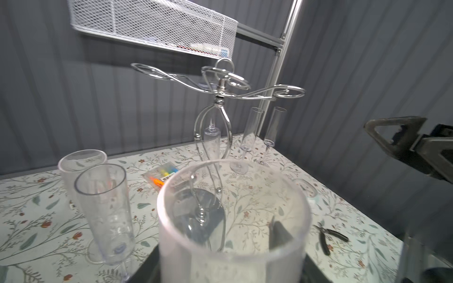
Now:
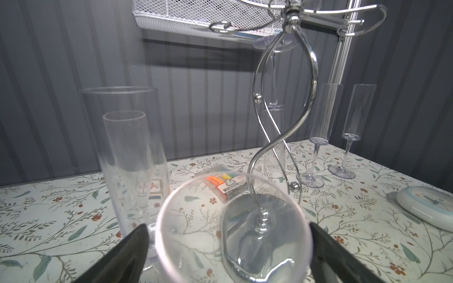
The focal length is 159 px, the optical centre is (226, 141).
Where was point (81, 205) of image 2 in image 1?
[22, 213]
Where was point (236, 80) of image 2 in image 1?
[185, 82]
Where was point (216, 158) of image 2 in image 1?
[164, 154]
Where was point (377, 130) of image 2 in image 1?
[290, 132]
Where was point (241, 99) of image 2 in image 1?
[190, 99]
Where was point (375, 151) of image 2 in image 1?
[288, 146]
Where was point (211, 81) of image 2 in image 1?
[161, 82]
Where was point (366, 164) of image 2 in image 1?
[278, 158]
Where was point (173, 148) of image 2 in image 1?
[120, 143]
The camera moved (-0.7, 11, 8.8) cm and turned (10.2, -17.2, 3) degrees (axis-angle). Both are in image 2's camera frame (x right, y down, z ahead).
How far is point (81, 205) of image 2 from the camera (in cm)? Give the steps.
In image 1: (22, 213)
Lens distortion: small
Without the rotation = (22, 213) rotated by (-10.2, 17.2, -3) degrees = (108, 233)
Shift in y = 233 - 205 = 28 px
Pixels from centre = 233 - 141 = 92 px
Depth = (focal length * move down - pixels from centre * move ahead) / shift = (159 * 11 - 92 * 8.8) / 28 = (1749 - 809.6) / 28 = 939.4 / 28 = 33.5 cm
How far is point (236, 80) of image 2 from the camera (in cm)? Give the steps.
In image 1: (185, 82)
Lens distortion: small
Without the rotation = (185, 82) rotated by (-10.2, 17.2, -3) degrees = (232, 115)
Shift in y = 115 - 80 = 35 px
Pixels from centre = 115 - 141 = -26 px
Depth = (focal length * move down - pixels from centre * move ahead) / shift = (159 * 11 - (-26) * 8.8) / 35 = (1749 - (-228.8)) / 35 = 1977.8 / 35 = 56.5 cm
